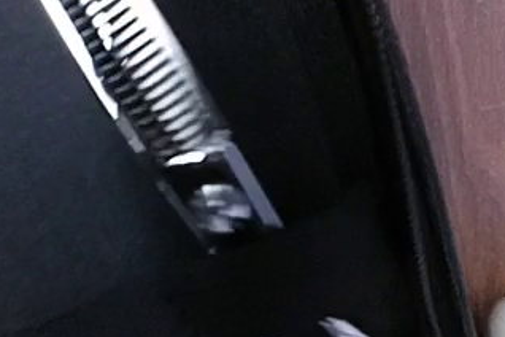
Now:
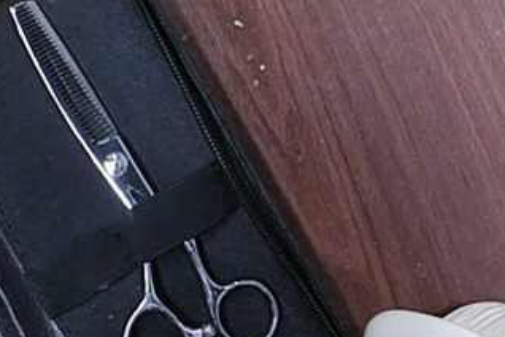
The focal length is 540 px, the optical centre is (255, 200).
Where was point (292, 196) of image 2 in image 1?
[460, 53]
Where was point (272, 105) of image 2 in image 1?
out of view
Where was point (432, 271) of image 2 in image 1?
out of view
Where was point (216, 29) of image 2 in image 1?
out of view
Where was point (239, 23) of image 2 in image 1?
out of view
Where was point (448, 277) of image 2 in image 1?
out of view
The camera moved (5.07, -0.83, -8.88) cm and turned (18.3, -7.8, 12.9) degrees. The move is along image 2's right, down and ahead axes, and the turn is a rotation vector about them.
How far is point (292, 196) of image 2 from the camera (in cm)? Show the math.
Match in image 1: (460, 53)
Lens distortion: too large to triangulate
Depth ≈ 21.9 cm
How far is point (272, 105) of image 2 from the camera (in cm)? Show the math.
Match in image 1: out of view, so can't triangulate
Depth ≈ 22.1 cm
